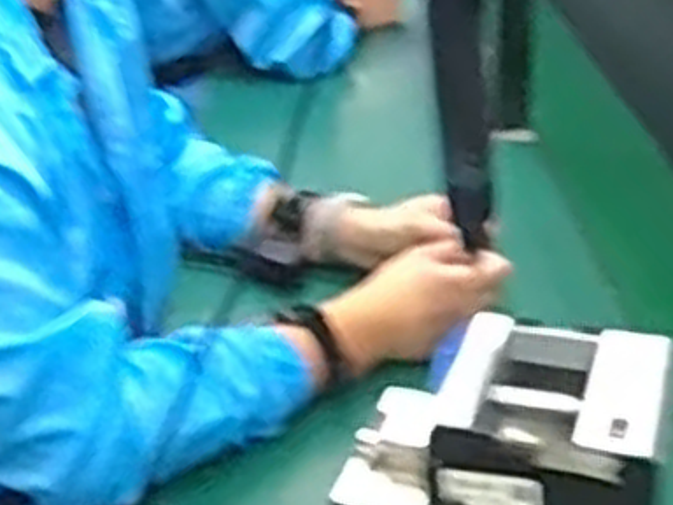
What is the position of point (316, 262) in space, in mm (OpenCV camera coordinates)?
(-19, 9, 1168)

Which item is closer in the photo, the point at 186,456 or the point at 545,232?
the point at 186,456

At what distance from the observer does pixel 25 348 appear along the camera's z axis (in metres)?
0.810

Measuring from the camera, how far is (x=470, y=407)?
2.421ft

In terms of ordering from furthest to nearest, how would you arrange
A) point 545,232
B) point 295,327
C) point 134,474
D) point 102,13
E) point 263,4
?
point 263,4, point 545,232, point 102,13, point 295,327, point 134,474

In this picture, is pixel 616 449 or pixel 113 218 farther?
pixel 113 218

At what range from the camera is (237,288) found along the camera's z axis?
3.879 ft

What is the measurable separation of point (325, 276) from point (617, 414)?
50.5 centimetres

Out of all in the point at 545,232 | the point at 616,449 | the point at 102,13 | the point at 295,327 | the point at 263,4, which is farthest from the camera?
the point at 263,4

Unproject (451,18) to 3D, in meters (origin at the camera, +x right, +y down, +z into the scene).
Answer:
(0.067, -0.137, 0.728)

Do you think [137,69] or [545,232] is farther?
[545,232]

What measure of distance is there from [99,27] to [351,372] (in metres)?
0.363

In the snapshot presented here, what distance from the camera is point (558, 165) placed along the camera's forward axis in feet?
4.887

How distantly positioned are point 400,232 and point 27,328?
0.422 meters

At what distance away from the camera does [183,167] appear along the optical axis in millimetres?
1250

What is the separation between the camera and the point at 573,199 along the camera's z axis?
1469 mm

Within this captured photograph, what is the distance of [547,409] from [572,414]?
1.8 cm

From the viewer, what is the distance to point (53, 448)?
836mm

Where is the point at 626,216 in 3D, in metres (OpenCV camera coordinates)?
(0.333, -0.042, 1.442)

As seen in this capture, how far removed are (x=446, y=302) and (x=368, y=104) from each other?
0.758 m

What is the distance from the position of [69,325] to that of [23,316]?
0.032 m

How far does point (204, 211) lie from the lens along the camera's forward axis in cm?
123.6

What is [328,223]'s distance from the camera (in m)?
1.159
